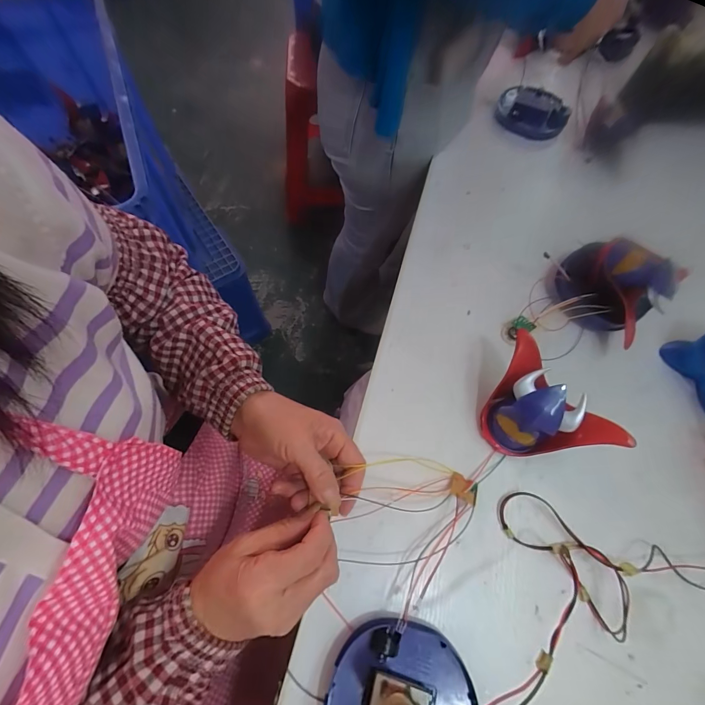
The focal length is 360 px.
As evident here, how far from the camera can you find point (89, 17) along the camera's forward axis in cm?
63.9

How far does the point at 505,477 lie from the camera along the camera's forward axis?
34.6 cm

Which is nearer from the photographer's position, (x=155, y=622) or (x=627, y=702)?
(x=155, y=622)

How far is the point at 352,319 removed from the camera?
3.824ft

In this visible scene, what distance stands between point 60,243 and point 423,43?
1.261ft

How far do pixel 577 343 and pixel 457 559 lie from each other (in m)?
0.274

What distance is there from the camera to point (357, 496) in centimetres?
29.4

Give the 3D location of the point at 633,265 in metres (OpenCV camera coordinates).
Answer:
(0.297, -0.092, 0.371)

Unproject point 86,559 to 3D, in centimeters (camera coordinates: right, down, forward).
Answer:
(-15.1, 11.8, 20.4)

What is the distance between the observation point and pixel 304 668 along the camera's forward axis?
11.13 inches

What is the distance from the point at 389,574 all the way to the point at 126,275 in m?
0.338

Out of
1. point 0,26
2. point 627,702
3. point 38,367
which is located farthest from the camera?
point 0,26

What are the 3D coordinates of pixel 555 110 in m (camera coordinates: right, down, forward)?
(0.310, -0.370, 0.541)

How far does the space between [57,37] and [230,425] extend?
0.881 m

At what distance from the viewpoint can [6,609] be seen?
0.191 meters

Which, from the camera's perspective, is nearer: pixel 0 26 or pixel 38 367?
pixel 38 367

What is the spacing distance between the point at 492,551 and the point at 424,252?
0.328 meters

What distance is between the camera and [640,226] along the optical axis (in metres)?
0.550

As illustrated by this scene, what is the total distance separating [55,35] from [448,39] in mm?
771

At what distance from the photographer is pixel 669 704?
0.918ft

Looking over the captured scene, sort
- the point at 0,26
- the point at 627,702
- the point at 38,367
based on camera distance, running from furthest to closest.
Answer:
the point at 0,26 → the point at 627,702 → the point at 38,367

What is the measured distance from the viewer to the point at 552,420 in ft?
1.026

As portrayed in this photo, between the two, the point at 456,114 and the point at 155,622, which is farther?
the point at 456,114
